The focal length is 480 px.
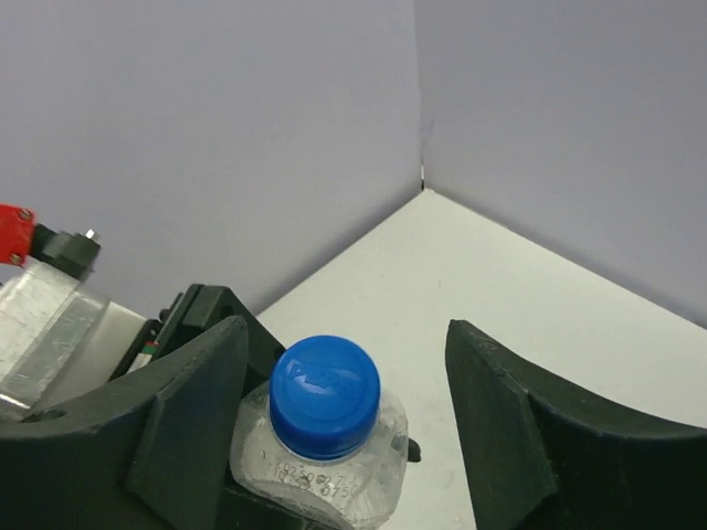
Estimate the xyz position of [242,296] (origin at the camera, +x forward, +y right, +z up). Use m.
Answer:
(0.821, -0.190, -0.054)

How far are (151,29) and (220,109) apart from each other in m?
0.127

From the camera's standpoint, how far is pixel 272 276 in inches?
33.37

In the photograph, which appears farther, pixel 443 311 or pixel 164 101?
pixel 443 311

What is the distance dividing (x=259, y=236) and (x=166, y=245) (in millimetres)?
158

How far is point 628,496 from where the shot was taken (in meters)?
0.055

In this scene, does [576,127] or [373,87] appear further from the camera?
[373,87]

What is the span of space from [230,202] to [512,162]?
47.9 cm

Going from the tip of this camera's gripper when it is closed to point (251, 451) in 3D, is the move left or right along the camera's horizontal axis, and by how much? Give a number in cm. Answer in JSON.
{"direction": "left", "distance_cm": 3.3}

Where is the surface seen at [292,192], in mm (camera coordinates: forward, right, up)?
(783, -100, 118)

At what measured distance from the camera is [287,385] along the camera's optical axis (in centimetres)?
12.5

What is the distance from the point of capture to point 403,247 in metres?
0.923

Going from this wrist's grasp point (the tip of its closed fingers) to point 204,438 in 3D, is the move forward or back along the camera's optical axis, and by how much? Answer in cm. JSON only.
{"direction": "back", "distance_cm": 4.4}

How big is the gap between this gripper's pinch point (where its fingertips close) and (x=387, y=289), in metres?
0.712

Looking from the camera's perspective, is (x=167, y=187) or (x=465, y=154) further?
(x=465, y=154)

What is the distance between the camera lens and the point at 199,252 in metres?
0.712

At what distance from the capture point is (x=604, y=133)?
2.197 feet

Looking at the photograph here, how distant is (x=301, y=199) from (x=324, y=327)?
0.220 metres

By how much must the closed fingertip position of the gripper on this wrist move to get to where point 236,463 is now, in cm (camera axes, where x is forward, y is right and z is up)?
(2.2, -3.9, -5.3)

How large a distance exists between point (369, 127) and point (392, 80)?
0.088m

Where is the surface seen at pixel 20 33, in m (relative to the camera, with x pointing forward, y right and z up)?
(0.443, -0.312, 0.217)

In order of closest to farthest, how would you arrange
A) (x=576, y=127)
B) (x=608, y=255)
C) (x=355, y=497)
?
(x=355, y=497)
(x=576, y=127)
(x=608, y=255)

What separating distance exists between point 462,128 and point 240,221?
1.412 feet

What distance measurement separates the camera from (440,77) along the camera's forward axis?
831 millimetres

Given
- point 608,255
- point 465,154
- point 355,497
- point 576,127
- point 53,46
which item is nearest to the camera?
point 355,497

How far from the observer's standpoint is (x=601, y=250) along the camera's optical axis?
79.6cm

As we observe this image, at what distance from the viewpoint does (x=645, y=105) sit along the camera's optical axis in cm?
60.7
